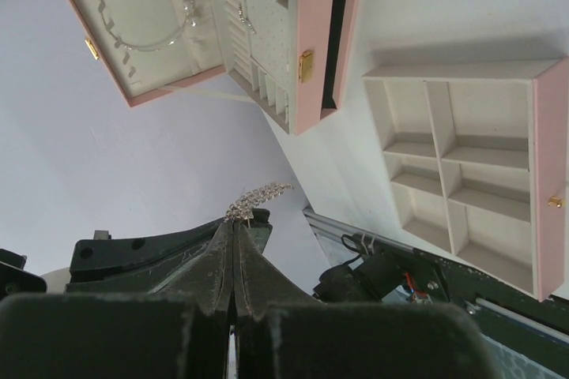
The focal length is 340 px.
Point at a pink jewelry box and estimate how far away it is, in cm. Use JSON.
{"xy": [272, 43], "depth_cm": 38.2}
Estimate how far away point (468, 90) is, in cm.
28.6
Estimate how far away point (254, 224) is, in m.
0.159
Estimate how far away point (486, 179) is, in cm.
31.8
